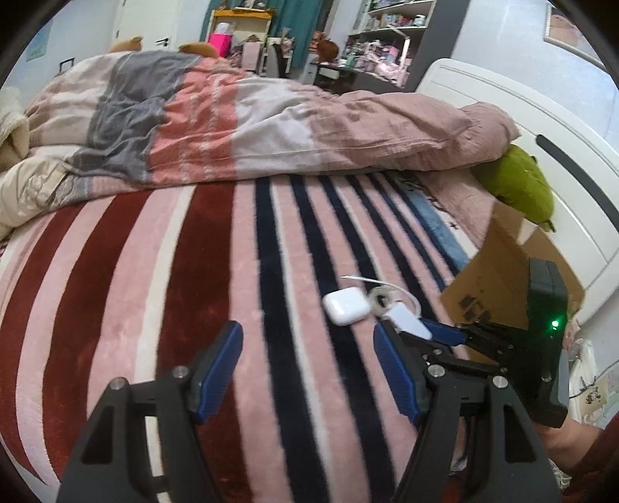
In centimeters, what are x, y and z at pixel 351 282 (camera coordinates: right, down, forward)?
(5.6, 2.7, 30.3)

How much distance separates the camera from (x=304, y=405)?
184mm

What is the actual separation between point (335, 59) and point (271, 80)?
5.683 feet

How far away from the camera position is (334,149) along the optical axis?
43.1 centimetres

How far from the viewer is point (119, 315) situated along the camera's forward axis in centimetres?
18.3

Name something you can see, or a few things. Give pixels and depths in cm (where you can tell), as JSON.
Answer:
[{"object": "rumpled duvet", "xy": [252, 128], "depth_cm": 36.5}, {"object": "white headboard", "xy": [542, 128]}, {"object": "green plush", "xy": [522, 186]}]

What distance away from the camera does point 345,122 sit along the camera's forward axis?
1.368ft

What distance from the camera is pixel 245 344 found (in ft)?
0.690

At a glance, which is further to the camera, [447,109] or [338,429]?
[447,109]

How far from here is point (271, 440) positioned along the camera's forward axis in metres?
0.154

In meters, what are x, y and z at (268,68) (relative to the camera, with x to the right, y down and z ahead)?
(-0.302, -1.467, 1.336)

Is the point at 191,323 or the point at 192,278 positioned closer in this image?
the point at 191,323

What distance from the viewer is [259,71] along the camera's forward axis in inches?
67.99

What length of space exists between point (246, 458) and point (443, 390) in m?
0.165

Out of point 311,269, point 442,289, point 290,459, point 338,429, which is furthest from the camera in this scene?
point 442,289

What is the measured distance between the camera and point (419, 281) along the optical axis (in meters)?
0.338

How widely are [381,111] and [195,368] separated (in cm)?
58.0

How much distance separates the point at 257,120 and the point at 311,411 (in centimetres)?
44.6
